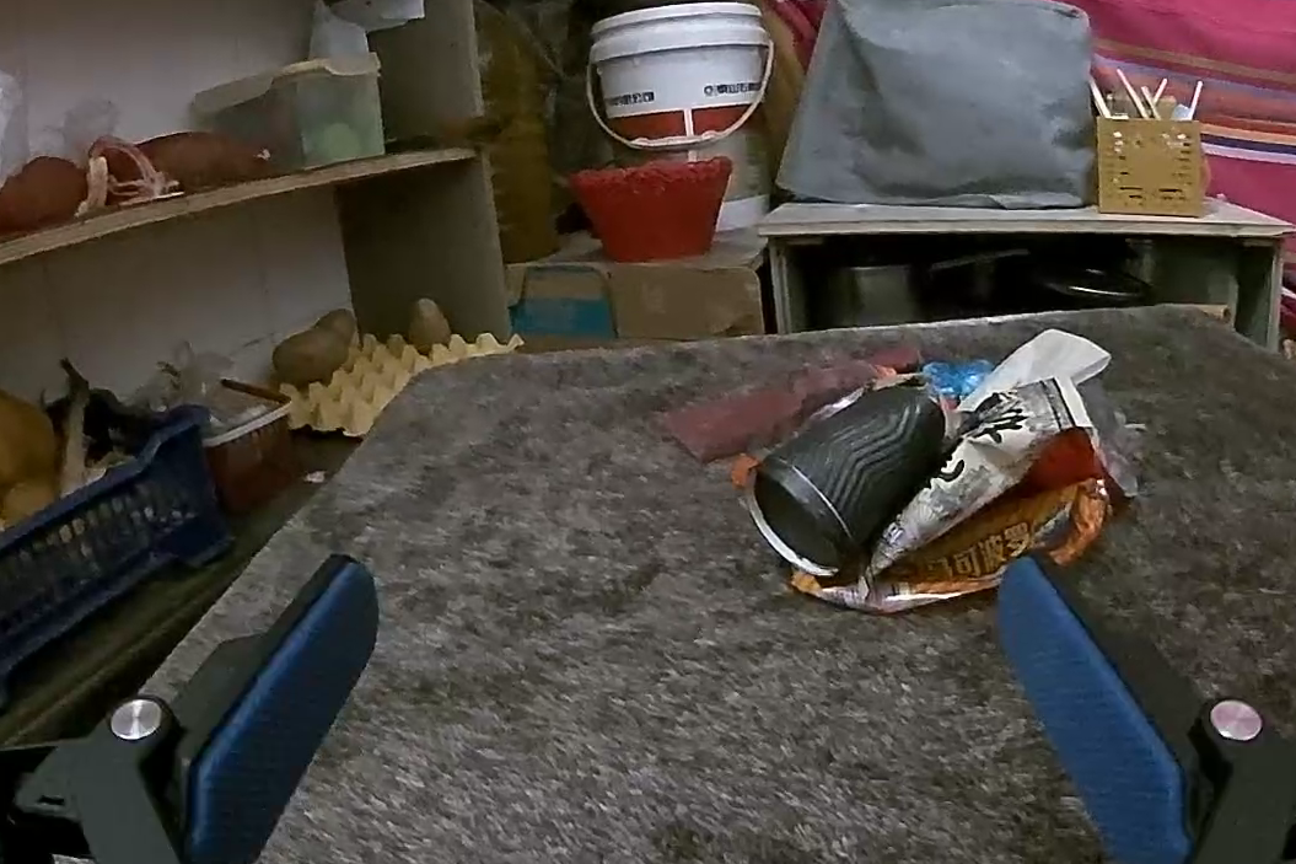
**Question:** what depth is the white bucket at
(in centimeters) Just the number.
**Answer:** 113.6

**Question:** Locate a black ribbed cup with one point.
**Answer:** (850, 473)

**Question:** Tell me the distance from the camera to the grey-covered appliance. (in centimeters) Just the number.
**Answer:** 99.0

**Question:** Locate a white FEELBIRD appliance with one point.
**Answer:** White FEELBIRD appliance not found

**Question:** Locate the grey shaggy table cover with one point.
**Answer:** (635, 747)

